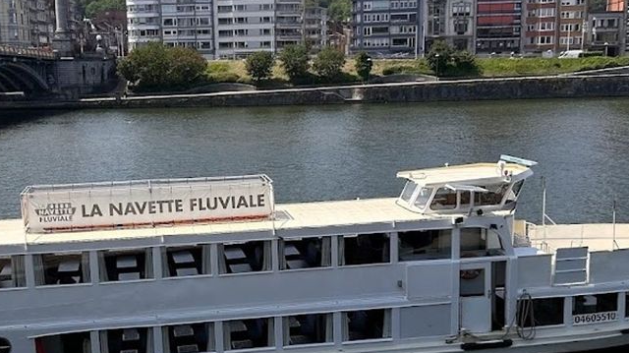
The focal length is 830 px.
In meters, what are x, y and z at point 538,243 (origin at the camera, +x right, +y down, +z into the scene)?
(5.13, 1.55, 19.51)

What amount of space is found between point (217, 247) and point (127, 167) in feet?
125

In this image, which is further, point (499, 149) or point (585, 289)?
point (499, 149)

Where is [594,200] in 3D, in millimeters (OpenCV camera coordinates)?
(12510, 1087, 38266)

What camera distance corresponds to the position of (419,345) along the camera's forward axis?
682 inches

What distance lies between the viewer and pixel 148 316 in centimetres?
1618

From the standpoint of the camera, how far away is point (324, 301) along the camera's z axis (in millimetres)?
16892

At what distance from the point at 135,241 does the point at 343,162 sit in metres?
36.3

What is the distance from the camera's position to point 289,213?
18.0 m

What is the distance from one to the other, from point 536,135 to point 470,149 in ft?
32.9

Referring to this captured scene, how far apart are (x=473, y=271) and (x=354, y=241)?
2.59m

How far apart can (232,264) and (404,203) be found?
4075 mm

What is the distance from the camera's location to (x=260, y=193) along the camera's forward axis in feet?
56.4

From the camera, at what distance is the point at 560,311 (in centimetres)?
1823

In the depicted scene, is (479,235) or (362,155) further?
(362,155)

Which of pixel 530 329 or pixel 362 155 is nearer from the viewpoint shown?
pixel 530 329

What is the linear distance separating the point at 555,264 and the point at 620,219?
57.0ft

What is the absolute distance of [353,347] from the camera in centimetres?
1713

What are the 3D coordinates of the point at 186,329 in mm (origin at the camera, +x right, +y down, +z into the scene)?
(-2630, 3144, 16803)

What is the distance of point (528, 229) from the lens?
21.0 meters

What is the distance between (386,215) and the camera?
57.5ft
